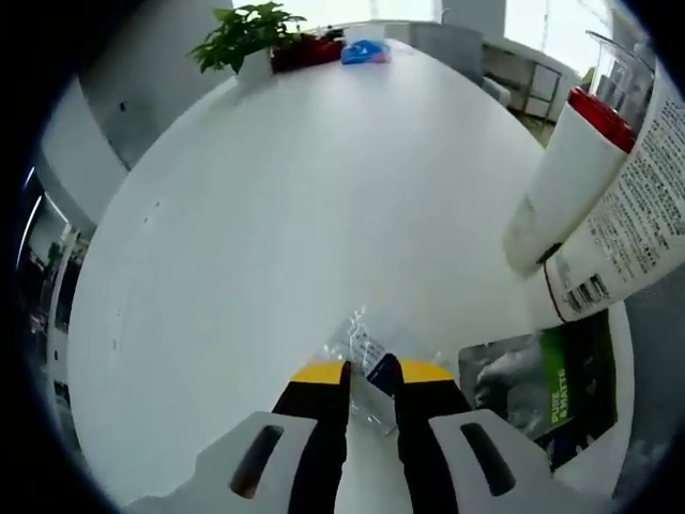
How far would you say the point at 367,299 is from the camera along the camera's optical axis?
0.145m

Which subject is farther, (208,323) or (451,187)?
(451,187)

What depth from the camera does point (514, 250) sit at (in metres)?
0.137

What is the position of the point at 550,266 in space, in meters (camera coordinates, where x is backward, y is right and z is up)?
(-0.098, 0.107, -0.001)

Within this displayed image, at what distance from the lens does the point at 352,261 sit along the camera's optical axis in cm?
15.8

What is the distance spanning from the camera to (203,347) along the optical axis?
136 millimetres

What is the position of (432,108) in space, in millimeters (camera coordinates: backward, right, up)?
(-266, 100, 228)

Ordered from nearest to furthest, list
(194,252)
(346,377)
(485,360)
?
(346,377)
(485,360)
(194,252)

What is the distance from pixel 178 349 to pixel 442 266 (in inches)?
8.93

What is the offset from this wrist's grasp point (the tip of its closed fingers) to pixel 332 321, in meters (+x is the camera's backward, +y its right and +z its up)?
(-0.015, -0.018, 0.014)

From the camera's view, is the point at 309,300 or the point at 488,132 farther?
the point at 488,132

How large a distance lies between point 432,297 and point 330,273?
7.1 cm

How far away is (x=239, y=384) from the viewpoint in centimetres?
12.3

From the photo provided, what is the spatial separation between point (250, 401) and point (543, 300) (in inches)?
8.56

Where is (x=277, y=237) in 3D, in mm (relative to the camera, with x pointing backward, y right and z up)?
(-176, -71, 22)

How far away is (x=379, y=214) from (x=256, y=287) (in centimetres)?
11.0

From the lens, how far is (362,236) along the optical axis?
0.168m

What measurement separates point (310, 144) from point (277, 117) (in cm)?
14.8

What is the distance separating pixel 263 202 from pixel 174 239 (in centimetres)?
12.9

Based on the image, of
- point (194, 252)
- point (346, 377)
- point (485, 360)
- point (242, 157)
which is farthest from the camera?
point (242, 157)

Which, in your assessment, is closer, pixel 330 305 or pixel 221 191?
pixel 330 305

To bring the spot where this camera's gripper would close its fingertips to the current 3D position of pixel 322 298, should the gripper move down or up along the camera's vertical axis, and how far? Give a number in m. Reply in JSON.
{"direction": "up", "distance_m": 0.028}

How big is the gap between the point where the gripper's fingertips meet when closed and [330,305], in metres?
0.037

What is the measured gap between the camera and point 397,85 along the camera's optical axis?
0.330 meters

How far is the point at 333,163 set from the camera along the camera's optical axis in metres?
0.214

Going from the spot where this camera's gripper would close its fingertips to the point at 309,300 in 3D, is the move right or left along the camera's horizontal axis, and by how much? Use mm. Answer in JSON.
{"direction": "left", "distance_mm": 34}

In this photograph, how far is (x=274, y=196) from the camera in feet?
0.658
